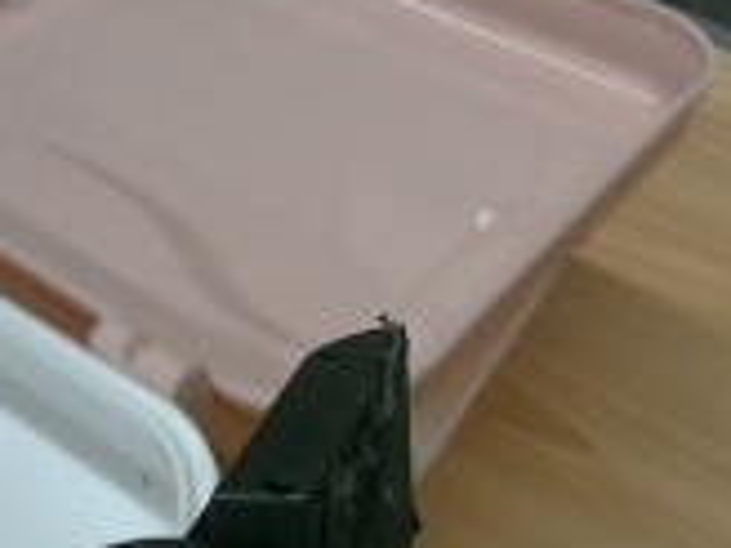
- Pixel [189, 100] to pixel [661, 149], how far in m?
- 0.123 meters.
- So is pixel [630, 274] further from the camera than 0.7 meters, would you say? Return a boolean.
- False
- How far away does pixel [550, 171] sit from the point where this was shot in m?
- 0.234 meters.
- Depth estimate for pixel [559, 443], please. [m]
- 0.283 meters.
- Distance from pixel [630, 274] to pixel [550, 171] in m?
- 0.098 meters.
